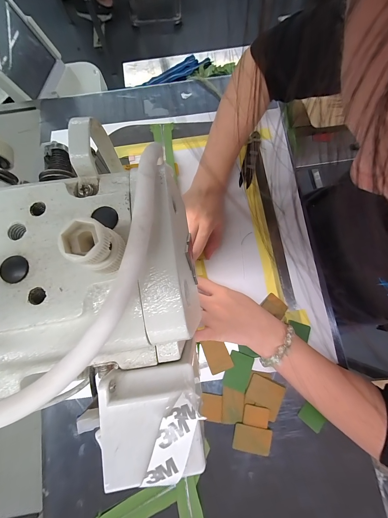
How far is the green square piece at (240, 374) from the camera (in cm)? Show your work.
Edges: (243, 353), (233, 389)
True size ≈ 5.6 cm
Size in the image = √((243 - 233)² + (389 - 353)²) = 37 px
Focal length ≈ 220 px
Depth = focal length × true size / size in the image = 220 × 5.6 / 37 = 33.3 cm
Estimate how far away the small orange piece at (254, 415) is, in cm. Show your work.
Edges: (243, 414), (269, 419)
True size ≈ 3.8 cm
Size in the image = √((269 - 243)² + (419 - 414)²) = 26 px
Depth = focal length × true size / size in the image = 220 × 3.8 / 26 = 32.2 cm
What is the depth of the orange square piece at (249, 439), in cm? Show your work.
Edges: (233, 435), (271, 443)
True size ≈ 5.4 cm
Size in the image = √((271 - 233)² + (443 - 435)²) = 39 px
Depth = focal length × true size / size in the image = 220 × 5.4 / 39 = 30.5 cm
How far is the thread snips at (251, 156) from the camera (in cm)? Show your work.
Edges: (257, 131), (244, 185)
True size ≈ 10.0 cm
Size in the image = √((257 - 244)² + (185 - 131)²) = 56 px
Depth = focal length × true size / size in the image = 220 × 10.0 / 56 = 39.3 cm
